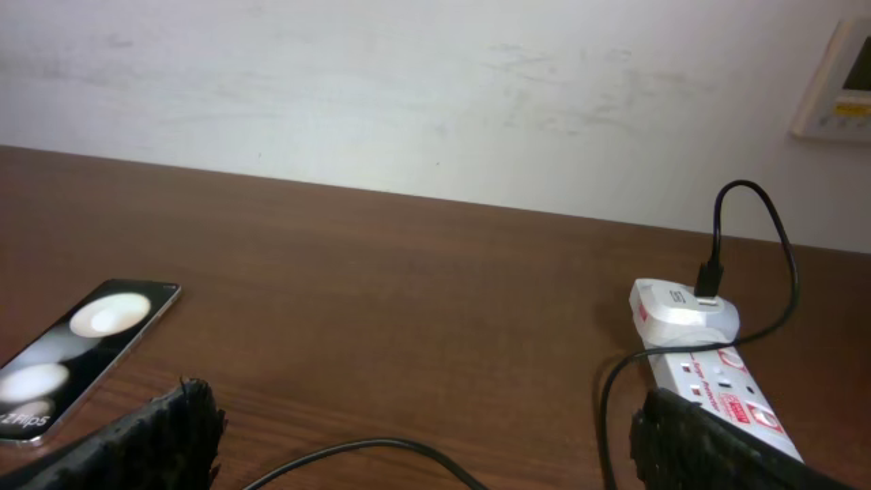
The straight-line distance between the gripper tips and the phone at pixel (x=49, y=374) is 0.35 m.
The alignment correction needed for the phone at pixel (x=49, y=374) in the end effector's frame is 0.27 m to the left and 0.14 m down.
